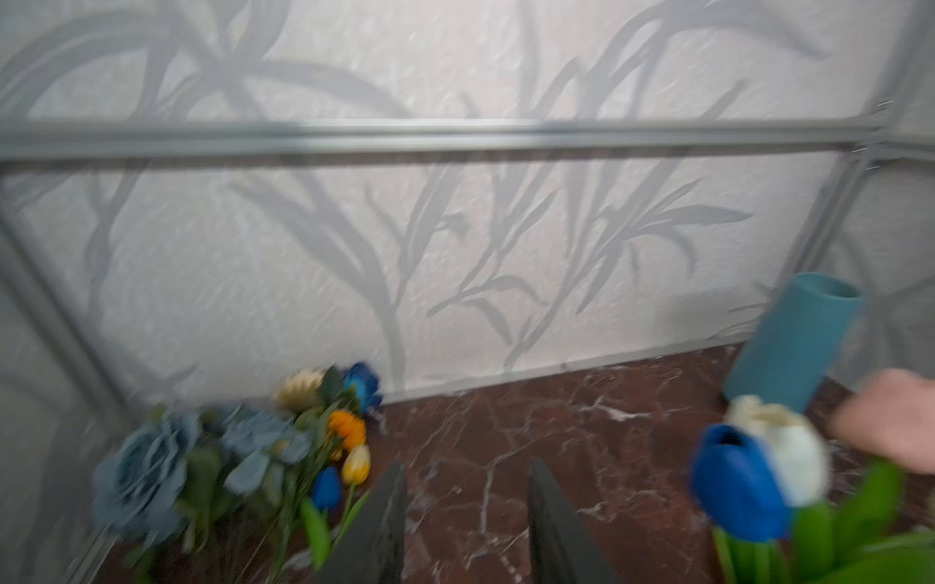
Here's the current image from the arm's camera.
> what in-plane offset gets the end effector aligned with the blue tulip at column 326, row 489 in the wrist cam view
left: 0.165 meters, then down: 0.291 meters
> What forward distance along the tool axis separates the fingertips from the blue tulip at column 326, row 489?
about 0.194 meters
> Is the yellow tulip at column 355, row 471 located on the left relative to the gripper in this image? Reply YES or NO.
YES
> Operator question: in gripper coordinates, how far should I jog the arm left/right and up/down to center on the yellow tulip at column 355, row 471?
left: 0.138 meters, then down: 0.294 meters
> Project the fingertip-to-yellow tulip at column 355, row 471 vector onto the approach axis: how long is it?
about 0.219 meters
